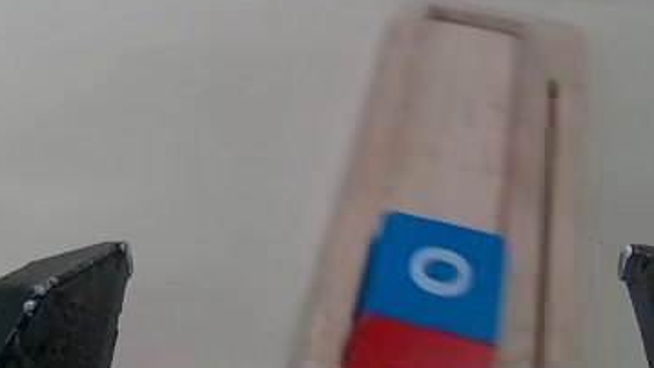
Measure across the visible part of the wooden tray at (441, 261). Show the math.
Actual size ≈ 6.1 cm
Edge pixels: (329, 236), (576, 293)
Size in pixels = √((576 − 329)² + (293 − 236)²) = 253 px
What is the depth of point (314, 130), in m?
0.20
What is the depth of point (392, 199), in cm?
18.5
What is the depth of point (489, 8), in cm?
24.4
